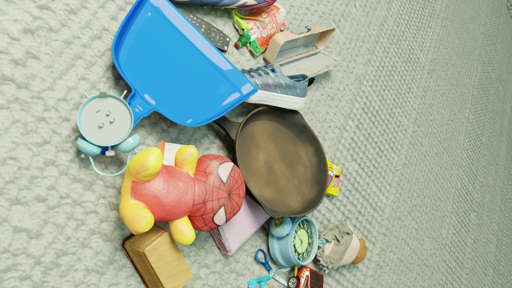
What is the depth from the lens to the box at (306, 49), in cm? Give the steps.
Opposite edges: (264, 59), (338, 59)
Actual size across the line of sight ≈ 17.3 cm
Size in pixels = 338 - 264 = 74 px
Focal length ≈ 370 px
Distance from the camera = focal length · actual size / size in pixels = 370 · 17.3 / 74 = 86.5 cm
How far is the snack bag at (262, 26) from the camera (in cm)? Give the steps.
Opposite edges: (234, 25), (286, 26)
Actual size across the line of sight ≈ 11.3 cm
Size in pixels = √((286 - 234)² + (26 - 25)²) = 52 px
Distance from the camera = focal length · actual size / size in pixels = 370 · 11.3 / 52 = 80.4 cm
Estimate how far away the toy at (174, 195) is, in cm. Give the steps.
Opposite edges: (120, 194), (245, 194)
Actual size across the line of sight ≈ 19.4 cm
Size in pixels = 245 - 120 = 125 px
Distance from the camera = focal length · actual size / size in pixels = 370 · 19.4 / 125 = 57.4 cm
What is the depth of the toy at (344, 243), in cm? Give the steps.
Opposite edges: (315, 256), (364, 240)
Actual size across the line of sight ≈ 12.4 cm
Size in pixels = √((364 - 315)² + (256 - 240)²) = 52 px
Distance from the camera = focal length · actual size / size in pixels = 370 · 12.4 / 52 = 88.2 cm
